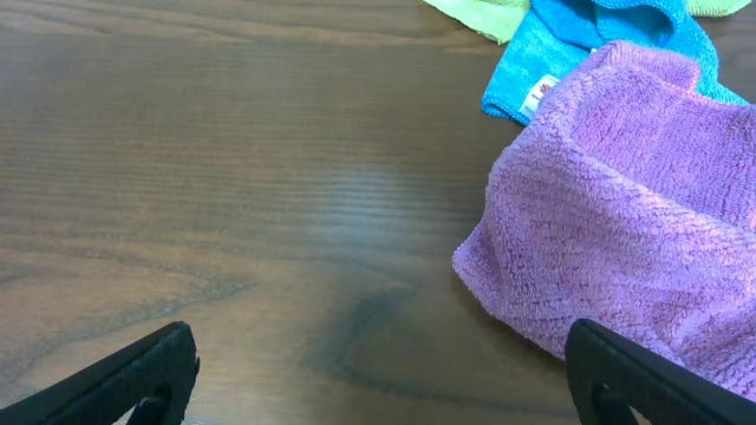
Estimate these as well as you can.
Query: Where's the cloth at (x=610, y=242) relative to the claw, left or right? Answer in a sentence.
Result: With the gripper as reference, the cloth at (x=610, y=242) sits to the right.
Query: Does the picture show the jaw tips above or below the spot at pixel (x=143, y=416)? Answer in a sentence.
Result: In the picture, the jaw tips are above the spot at pixel (x=143, y=416).
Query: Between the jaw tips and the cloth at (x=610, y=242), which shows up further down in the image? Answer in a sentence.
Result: In the image, the jaw tips appear further down.
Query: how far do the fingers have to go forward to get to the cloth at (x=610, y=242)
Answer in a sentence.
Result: Moving straight along its axis, the tool tip reaches the level of the cloth at (x=610, y=242) after 78 millimeters.
